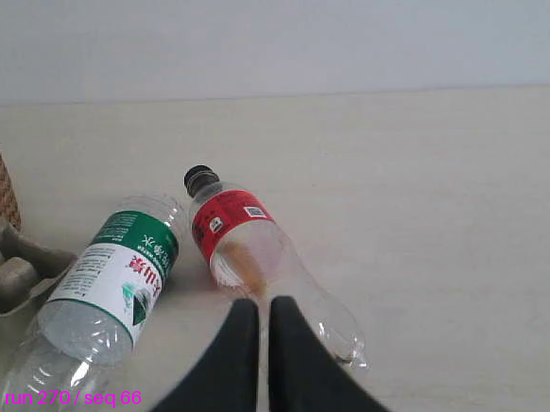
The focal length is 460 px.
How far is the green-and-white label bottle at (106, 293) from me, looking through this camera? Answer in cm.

29.8 cm.

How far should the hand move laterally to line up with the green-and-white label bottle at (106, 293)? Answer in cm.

9.9 cm to the left.

